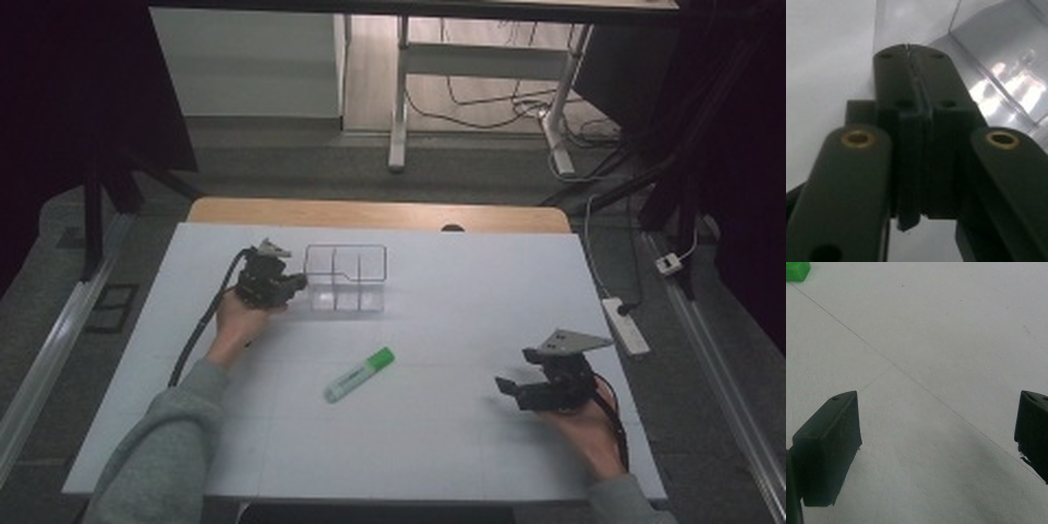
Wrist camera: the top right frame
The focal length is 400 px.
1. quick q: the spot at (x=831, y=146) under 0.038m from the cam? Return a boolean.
false
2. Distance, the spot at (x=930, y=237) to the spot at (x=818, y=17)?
The distance is about 0.098m.
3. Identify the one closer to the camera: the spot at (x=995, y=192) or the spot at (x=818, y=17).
That's the spot at (x=995, y=192).
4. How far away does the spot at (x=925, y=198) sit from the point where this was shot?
0.092m from the camera.
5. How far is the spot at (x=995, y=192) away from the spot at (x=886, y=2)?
I'd say 0.122m.
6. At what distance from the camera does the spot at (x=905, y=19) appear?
About 0.169m.
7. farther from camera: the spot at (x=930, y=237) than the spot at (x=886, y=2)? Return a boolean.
false
